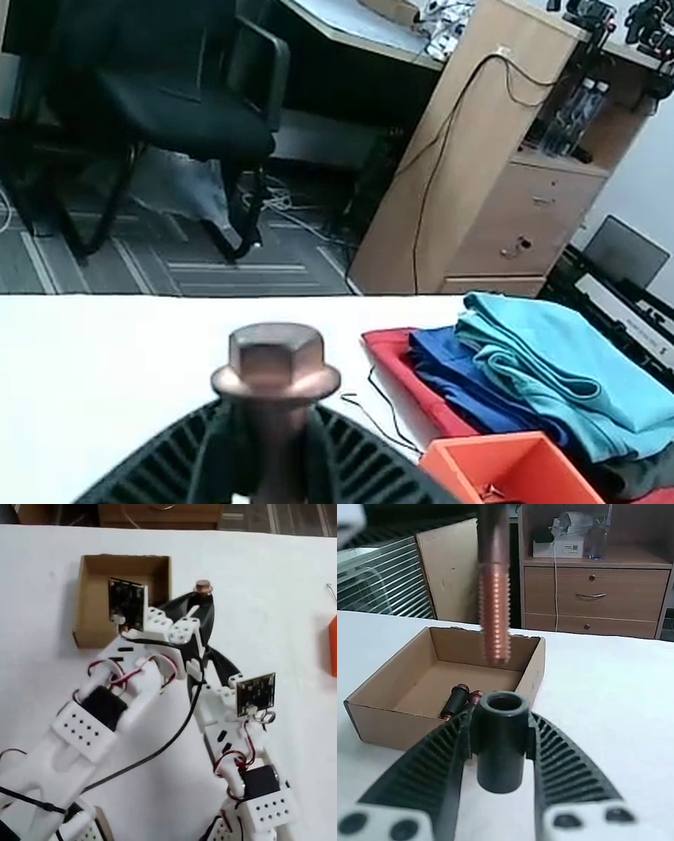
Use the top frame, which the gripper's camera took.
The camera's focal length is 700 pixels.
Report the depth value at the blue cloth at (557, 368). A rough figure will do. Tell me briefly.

The blue cloth at (557, 368) sits 0.5 m from the camera.

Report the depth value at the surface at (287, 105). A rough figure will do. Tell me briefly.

The surface at (287, 105) sits 2.6 m from the camera.

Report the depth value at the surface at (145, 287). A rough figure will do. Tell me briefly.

The surface at (145, 287) sits 1.9 m from the camera.

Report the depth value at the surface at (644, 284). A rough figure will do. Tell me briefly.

The surface at (644, 284) sits 2.7 m from the camera.

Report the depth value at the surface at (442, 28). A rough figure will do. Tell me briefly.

The surface at (442, 28) sits 2.4 m from the camera.

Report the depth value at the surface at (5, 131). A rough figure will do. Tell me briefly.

The surface at (5, 131) sits 2.1 m from the camera.

